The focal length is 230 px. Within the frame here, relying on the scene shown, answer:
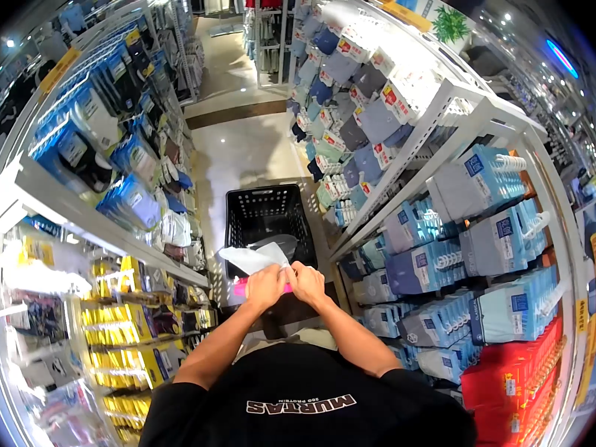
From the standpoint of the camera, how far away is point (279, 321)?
1.446m

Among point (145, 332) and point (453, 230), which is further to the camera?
point (453, 230)

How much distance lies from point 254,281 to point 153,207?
443 mm

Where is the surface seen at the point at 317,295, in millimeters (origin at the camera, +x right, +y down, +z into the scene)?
(49, 177, 542)

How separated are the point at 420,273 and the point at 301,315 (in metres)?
1.278

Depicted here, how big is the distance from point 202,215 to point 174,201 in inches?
32.94

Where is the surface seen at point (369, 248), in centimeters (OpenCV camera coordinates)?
(31.3, 10.8, 96.0)

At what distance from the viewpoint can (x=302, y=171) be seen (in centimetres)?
188.7

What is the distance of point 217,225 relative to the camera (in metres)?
1.785

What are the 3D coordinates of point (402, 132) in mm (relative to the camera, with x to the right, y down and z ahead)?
(282, -251, 537)

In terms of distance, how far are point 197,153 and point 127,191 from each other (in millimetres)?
1731

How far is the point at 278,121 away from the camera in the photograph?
81.60 inches

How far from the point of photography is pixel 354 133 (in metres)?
0.826

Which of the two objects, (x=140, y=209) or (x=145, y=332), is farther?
(x=140, y=209)

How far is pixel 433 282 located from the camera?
0.513 metres

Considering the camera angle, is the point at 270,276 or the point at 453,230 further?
the point at 453,230

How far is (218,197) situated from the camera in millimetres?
1839

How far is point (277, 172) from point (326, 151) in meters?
0.871

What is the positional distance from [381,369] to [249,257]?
53.3cm

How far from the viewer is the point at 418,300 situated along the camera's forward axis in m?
0.821

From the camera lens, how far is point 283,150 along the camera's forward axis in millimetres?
2028
